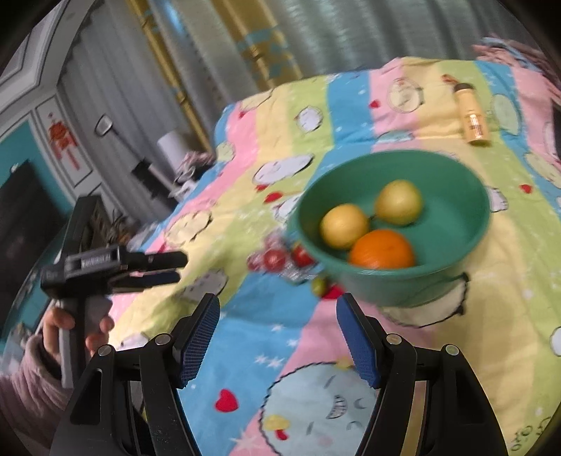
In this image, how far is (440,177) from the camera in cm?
20.2

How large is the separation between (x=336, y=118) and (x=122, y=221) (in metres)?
2.511

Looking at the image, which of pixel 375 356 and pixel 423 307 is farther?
pixel 423 307

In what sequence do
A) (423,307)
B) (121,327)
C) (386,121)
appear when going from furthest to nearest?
(386,121) > (121,327) > (423,307)

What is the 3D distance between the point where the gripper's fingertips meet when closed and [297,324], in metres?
0.092

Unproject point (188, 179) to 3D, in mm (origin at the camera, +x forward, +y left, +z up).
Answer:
(806, 371, 247)

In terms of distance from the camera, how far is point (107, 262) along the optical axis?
0.139m

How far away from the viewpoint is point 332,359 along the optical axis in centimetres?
16.3

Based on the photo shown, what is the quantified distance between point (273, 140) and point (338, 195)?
1.436ft

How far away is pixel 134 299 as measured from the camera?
0.366 m

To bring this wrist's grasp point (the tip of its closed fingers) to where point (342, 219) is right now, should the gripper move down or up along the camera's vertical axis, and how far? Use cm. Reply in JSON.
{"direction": "up", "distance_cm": 5.9}

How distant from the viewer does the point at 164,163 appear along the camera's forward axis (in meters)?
1.414

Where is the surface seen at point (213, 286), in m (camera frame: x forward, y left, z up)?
(0.307, 0.097, -0.069)

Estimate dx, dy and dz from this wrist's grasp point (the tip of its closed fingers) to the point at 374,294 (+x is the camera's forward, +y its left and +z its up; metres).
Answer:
(0.028, -0.075, -0.007)

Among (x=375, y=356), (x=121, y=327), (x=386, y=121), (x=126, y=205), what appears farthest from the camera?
(x=126, y=205)

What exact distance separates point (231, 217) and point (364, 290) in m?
0.343

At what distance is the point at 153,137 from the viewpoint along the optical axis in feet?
4.190

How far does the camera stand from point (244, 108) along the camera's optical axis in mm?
647

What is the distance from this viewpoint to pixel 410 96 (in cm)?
36.0

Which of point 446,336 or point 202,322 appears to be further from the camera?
point 446,336

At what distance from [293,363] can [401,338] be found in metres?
0.131

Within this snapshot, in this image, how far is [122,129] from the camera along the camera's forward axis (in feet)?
4.188

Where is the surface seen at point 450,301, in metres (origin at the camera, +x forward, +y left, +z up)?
(0.147, -0.158, -0.057)

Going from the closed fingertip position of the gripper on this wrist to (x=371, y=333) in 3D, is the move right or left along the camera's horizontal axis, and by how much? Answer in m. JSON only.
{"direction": "right", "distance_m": 0.037}

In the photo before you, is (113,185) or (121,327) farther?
(113,185)

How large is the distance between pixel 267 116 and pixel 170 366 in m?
0.687

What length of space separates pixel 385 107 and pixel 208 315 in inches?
21.96
